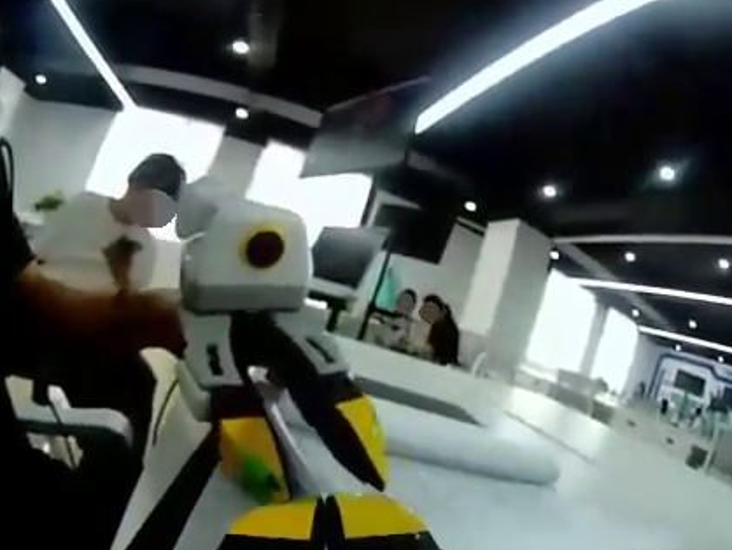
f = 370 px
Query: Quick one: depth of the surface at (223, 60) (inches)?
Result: Depth: 126.1 in.
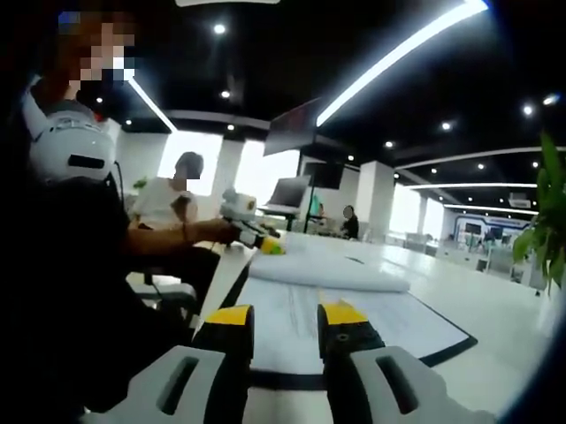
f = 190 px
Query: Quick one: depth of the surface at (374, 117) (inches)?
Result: Depth: 111.8 in.
